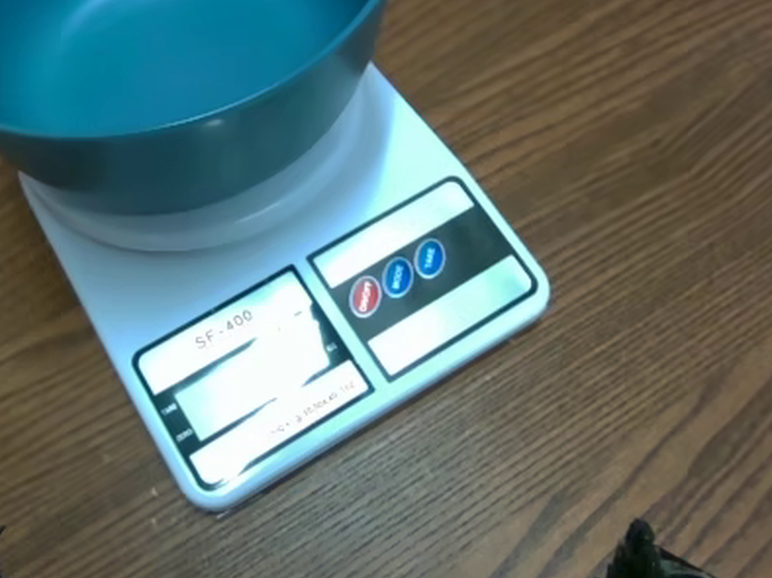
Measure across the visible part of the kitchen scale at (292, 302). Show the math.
True span ≈ 15.1 cm
Opposite edges: (108, 351), (460, 162)
Span in the image = √((460 - 108)² + (351 - 162)²) = 400 px
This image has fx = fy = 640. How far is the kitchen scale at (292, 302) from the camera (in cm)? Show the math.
Distance = focal length · true span / span in the image = 640 · 15.1 / 400 = 24.2 cm
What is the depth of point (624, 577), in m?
0.093
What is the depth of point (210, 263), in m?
0.235
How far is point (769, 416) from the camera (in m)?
0.225
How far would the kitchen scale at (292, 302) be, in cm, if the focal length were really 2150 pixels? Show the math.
Distance = focal length · true span / span in the image = 2150 · 15.1 / 400 = 81.2 cm
